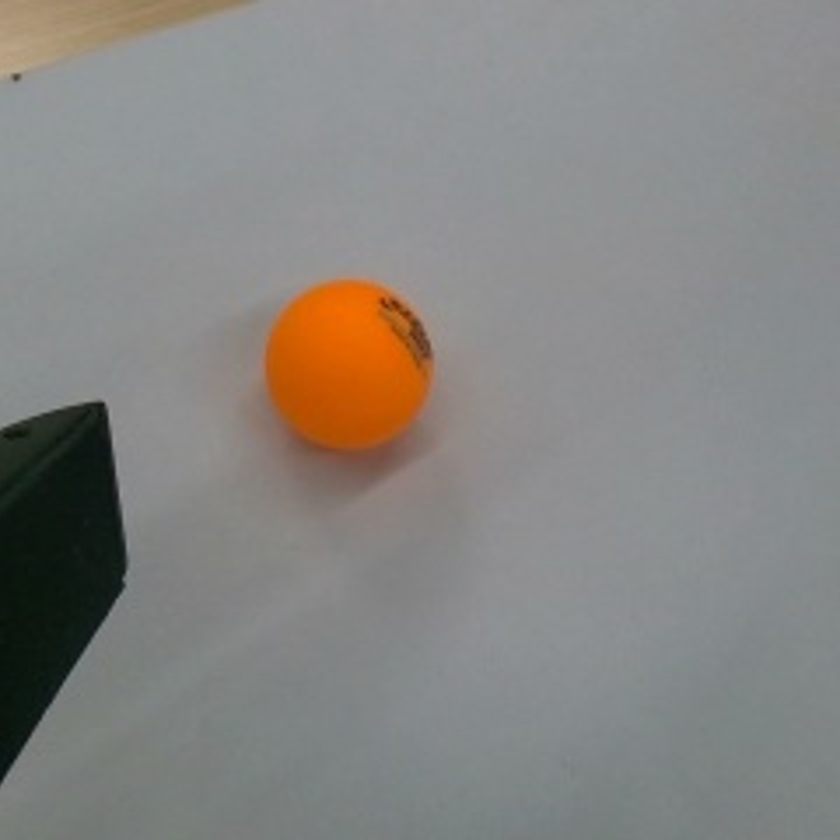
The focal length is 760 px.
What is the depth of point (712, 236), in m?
0.259
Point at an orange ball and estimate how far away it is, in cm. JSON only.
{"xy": [348, 344], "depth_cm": 16.7}
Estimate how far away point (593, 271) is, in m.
0.240
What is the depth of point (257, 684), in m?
0.164
